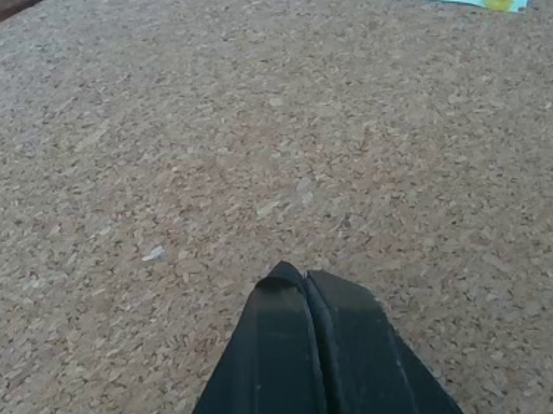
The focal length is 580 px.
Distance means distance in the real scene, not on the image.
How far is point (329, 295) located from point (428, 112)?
0.073 m

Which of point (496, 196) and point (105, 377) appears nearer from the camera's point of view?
point (105, 377)

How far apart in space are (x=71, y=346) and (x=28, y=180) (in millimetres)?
49

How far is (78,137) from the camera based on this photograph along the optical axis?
0.144 meters

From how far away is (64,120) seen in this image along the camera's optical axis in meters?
0.149

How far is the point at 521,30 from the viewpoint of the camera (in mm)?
167

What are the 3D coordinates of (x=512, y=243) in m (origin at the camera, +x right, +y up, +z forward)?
(0.047, -0.007, 0.116)

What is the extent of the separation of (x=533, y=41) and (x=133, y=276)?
12.4 centimetres

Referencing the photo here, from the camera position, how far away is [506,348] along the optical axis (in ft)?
0.330

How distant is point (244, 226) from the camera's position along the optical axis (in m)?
0.122

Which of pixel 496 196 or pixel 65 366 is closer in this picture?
pixel 65 366

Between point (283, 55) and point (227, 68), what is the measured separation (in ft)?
0.053

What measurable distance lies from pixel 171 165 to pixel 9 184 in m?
0.038

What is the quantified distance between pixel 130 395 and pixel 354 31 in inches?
4.74

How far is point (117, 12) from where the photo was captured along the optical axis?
18.6 cm

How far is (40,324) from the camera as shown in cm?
10.7

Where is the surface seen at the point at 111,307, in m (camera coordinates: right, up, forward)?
(-0.032, -0.019, 0.110)

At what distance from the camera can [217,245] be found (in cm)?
11.9

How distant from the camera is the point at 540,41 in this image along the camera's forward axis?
0.534 ft

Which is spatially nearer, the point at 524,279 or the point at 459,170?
the point at 524,279

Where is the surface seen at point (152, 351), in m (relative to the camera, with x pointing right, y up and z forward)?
(-0.022, -0.026, 0.103)
